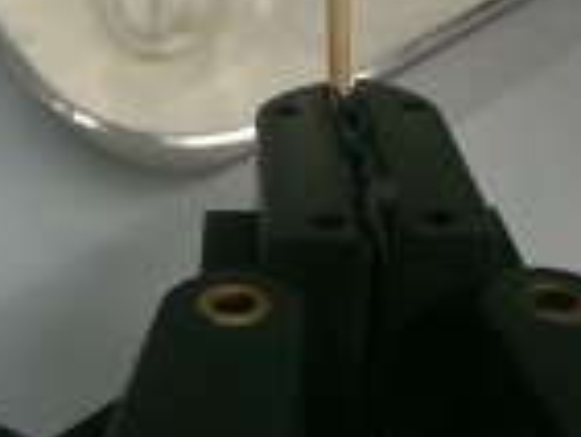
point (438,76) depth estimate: 0.18 meters
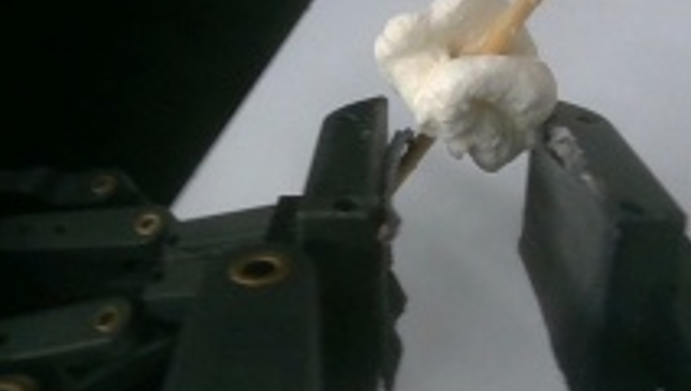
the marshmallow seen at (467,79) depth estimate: 0.09 meters
